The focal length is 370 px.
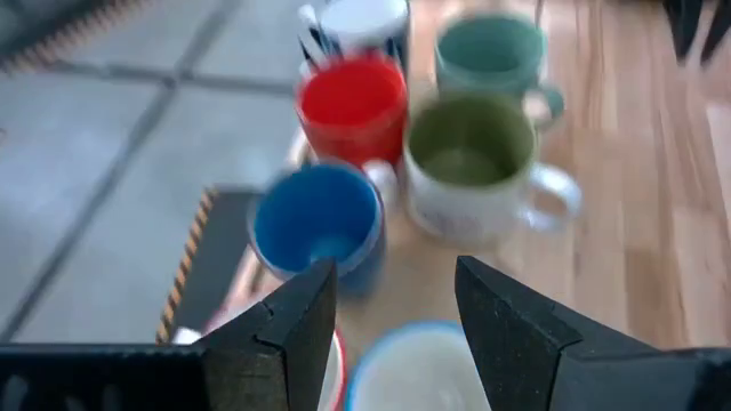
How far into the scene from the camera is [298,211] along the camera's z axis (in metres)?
0.275

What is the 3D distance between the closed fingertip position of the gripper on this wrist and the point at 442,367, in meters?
0.101

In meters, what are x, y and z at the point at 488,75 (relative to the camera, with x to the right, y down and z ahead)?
(0.108, -0.120, 0.333)

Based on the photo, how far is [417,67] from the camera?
0.502 m

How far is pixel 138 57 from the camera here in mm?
2086

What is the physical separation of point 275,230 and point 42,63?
2.831 m

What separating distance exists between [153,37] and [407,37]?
7.931 feet

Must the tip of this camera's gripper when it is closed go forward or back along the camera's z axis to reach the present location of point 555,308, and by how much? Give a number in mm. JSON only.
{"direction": "back", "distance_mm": 38}

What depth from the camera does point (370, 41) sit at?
1.018ft

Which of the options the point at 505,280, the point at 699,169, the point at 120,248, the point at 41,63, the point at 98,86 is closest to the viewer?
the point at 505,280

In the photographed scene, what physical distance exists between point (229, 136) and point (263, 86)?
328 mm

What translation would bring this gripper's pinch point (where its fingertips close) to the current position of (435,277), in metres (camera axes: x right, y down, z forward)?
(0.047, 0.039, 0.201)

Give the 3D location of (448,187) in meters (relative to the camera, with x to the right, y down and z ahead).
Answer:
(0.054, -0.014, 0.250)

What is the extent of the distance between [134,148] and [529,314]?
79.31 inches

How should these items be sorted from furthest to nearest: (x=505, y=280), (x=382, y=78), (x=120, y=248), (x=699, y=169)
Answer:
1. (x=120, y=248)
2. (x=699, y=169)
3. (x=382, y=78)
4. (x=505, y=280)

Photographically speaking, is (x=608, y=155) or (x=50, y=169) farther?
(x=50, y=169)

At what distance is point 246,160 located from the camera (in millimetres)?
1583

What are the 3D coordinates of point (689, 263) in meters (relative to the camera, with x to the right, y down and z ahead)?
(0.290, 0.049, 0.330)

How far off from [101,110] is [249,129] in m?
0.891

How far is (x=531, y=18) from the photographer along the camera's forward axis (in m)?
0.517

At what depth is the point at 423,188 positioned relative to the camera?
268mm

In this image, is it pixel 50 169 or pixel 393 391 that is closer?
pixel 393 391

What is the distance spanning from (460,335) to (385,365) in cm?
4.2

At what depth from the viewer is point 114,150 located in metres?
1.729

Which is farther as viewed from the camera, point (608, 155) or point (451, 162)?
point (608, 155)

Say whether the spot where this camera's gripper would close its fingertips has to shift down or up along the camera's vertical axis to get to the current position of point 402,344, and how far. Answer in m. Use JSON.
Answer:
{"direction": "down", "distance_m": 0.052}

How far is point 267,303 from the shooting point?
0.074 meters
